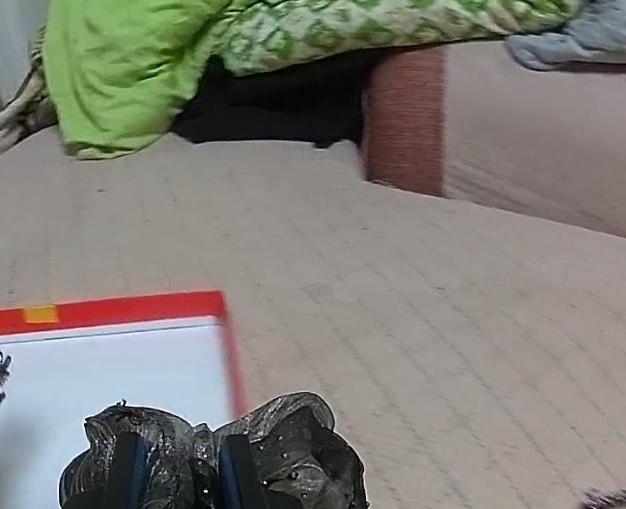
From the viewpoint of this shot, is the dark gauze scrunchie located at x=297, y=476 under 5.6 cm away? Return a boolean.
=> False
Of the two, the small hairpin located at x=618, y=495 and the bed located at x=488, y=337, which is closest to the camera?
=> Should be the small hairpin.
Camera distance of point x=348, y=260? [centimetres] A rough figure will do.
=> Approximately 47 cm.
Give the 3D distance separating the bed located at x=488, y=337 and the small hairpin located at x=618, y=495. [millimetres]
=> Best guess: 157 mm.
